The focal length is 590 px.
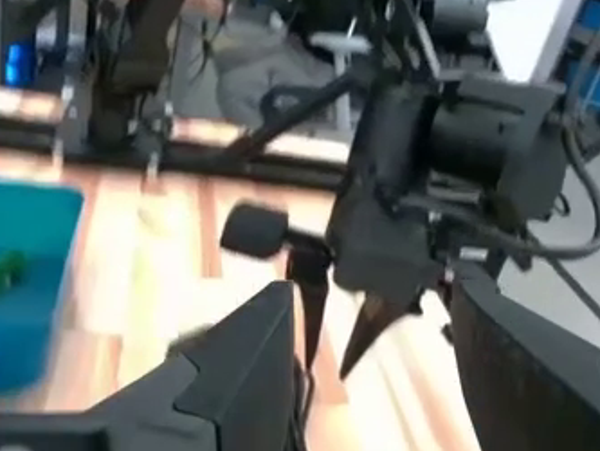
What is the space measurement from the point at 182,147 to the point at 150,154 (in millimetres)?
59

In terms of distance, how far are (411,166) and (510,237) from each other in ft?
0.235

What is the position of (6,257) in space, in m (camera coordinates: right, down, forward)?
(-0.246, 0.026, 0.501)

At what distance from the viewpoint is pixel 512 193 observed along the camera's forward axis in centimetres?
30.9

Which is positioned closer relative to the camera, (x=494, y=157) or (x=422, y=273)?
(x=494, y=157)

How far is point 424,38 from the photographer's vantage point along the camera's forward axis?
1.070ft

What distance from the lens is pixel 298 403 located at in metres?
0.427

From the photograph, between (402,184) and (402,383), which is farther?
(402,383)

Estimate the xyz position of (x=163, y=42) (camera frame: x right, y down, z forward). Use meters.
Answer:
(-0.147, -0.198, 0.630)

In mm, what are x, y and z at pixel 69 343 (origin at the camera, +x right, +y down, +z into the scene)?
(-175, 89, 455)

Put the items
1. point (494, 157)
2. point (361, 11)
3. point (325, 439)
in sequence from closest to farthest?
point (494, 157), point (361, 11), point (325, 439)

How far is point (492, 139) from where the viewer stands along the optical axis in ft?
1.008

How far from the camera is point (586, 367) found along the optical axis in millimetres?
70

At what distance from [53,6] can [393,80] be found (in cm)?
295.8

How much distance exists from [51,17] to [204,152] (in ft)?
9.104

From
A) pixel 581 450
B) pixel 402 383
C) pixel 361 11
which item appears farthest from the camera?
pixel 402 383

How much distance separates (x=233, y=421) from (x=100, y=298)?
1.564ft

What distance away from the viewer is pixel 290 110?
0.743 m

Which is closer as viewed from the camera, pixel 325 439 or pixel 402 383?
pixel 325 439

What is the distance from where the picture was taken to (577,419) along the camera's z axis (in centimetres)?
6.3

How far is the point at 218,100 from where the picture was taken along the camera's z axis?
2419 millimetres

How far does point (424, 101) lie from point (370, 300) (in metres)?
0.142

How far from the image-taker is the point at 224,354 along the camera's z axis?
7.6cm
